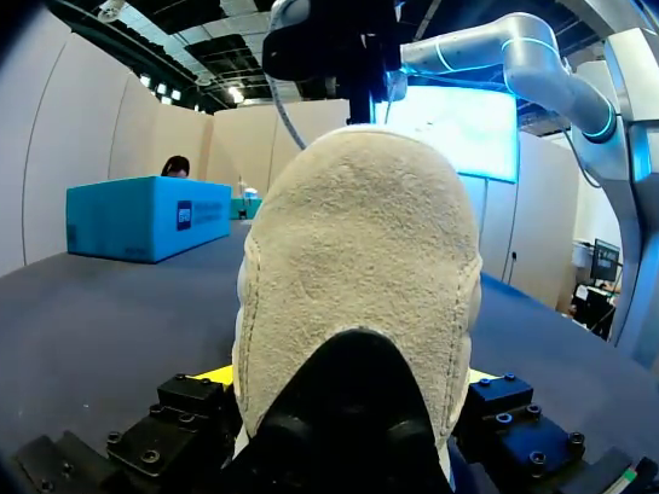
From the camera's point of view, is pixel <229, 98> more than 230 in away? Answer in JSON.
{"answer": false}
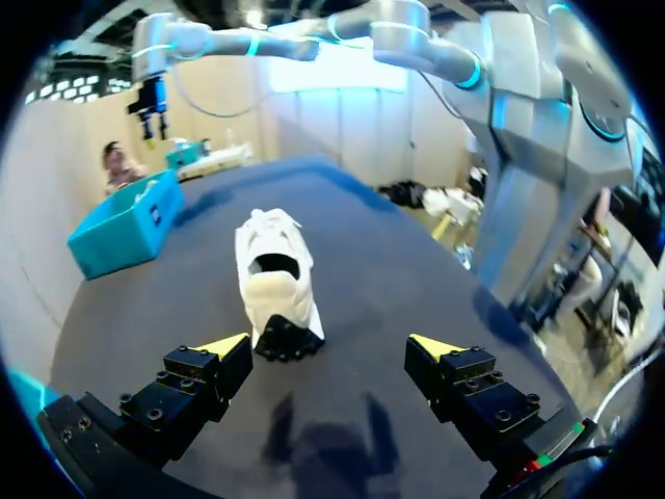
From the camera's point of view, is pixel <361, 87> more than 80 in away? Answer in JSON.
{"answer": false}
